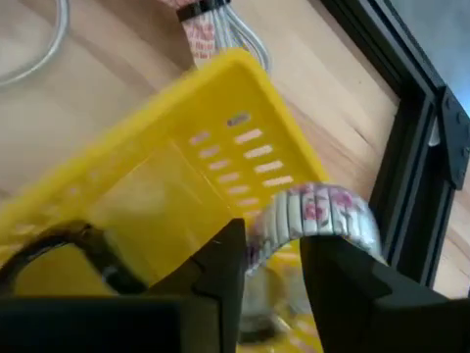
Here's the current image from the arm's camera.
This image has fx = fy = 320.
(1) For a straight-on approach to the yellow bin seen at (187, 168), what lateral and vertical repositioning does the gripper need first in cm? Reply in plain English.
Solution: Move 3.7cm to the left and 0.8cm up to align with the yellow bin.
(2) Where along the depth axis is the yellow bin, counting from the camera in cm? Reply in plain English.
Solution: I'd estimate 14.7cm.
